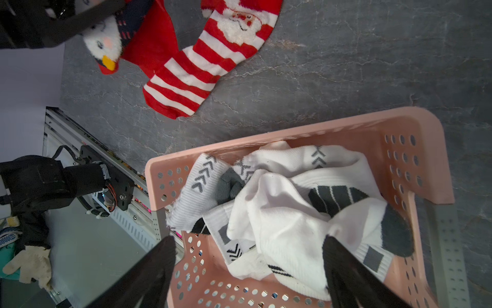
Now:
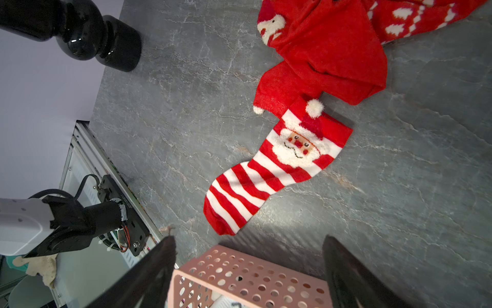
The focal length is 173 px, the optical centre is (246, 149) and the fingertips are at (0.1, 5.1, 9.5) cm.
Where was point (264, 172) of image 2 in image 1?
[212, 56]
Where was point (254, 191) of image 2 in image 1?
[204, 78]
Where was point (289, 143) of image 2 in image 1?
[233, 18]
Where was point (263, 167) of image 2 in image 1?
[210, 50]
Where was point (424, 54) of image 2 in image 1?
out of view
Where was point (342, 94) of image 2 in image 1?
out of view
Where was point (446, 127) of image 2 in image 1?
out of view
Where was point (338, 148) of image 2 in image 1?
[275, 16]
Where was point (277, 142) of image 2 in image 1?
[222, 17]
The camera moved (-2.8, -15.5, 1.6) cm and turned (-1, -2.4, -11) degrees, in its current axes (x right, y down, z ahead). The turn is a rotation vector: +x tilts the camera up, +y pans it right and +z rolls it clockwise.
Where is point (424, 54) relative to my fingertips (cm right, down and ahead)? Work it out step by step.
Same point in image 1: out of view, so can't triangulate
Depth by eye ~ 17.4 cm
Right of the camera ~ 18.0 cm
Down from the camera ~ -9.0 cm
From the fingertips = (right, down, depth) - fingertips = (18.0, -9.0, 17.4) - (0.1, 5.1, 9.5) = (17.9, -14.1, 7.9) cm
Between the fingers? no
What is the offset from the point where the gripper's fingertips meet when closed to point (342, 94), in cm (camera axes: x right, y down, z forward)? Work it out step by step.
Same point in image 1: out of view, so can't triangulate
Depth by eye ~ 19.1 cm
Right of the camera ~ 10.6 cm
Down from the camera ~ -5.7 cm
From the fingertips = (right, down, depth) - fingertips = (10.6, -5.7, 19.1) - (0.1, 5.1, 9.5) = (10.5, -10.8, 9.6) cm
Between the fingers? no
